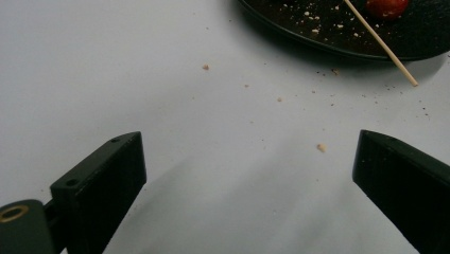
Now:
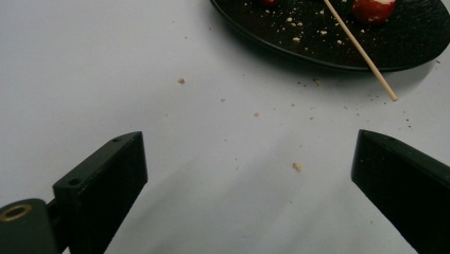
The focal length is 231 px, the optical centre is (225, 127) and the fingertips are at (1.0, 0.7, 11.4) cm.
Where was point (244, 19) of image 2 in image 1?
[264, 11]
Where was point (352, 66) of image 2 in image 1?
[372, 54]
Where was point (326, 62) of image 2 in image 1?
[346, 51]
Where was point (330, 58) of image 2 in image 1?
[350, 47]
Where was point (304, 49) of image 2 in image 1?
[323, 39]
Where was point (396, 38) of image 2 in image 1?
[410, 32]
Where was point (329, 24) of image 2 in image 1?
[345, 19]
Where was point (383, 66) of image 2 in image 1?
[401, 55]
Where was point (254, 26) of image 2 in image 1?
[275, 18]
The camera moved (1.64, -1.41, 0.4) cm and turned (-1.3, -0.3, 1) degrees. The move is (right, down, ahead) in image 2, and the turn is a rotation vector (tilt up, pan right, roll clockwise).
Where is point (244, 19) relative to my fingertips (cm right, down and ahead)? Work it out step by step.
Match in image 1: (264, 11)
Lens distortion: small
With the camera's turn undone = (264, 11) rotated by (1.3, 0.3, -1) degrees = (264, 4)
Shift in x = 264 − 244 = 20 px
Pixels from centre = 264 − 225 = 39 px
Depth = (focal length × move right − pixels from centre × move ahead) / shift = (231 × 1.64 − 39 × 0.4) / 20 = (378.84 − 15.6) / 20 = 363.24 / 20 = 18.2 cm
Right of the camera = (x − centre x) × depth / focal length = (244 − 225) × 18.2 / 231 = 1.5 cm
Down from the camera = (y − centre y) × depth / focal length = (19 − 127) × 18.2 / 231 = -8.5 cm
Offset = (right, down, depth) − fingertips = (1.5, -8.5, 18.2) − (1.0, 0.7, 11.4) = (0.5, -9.2, 6.8) cm
Between the fingers? no
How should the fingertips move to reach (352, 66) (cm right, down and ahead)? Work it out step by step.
Match in image 1: (372, 54)
Lens distortion: small
With the camera's turn undone = (372, 54) rotated by (1.3, 0.3, -1) degrees = (373, 45)
Shift in x = 373 − 352 = 21 px
Pixels from centre = 373 − 225 = 148 px
Depth = (focal length × move right − pixels from centre × move ahead) / shift = (231 × 1.64 − 148 × 0.4) / 21 = (378.84 − 59.2) / 21 = 319.64 / 21 = 15.2 cm
Right of the camera ≈ 8.5 cm
Down from the camera ≈ -4.1 cm
Offset = (right, down, depth) − fingertips = (8.5, -4.1, 15.2) − (1.0, 0.7, 11.4) = (7.5, -4.8, 3.8) cm
Between the fingers? no
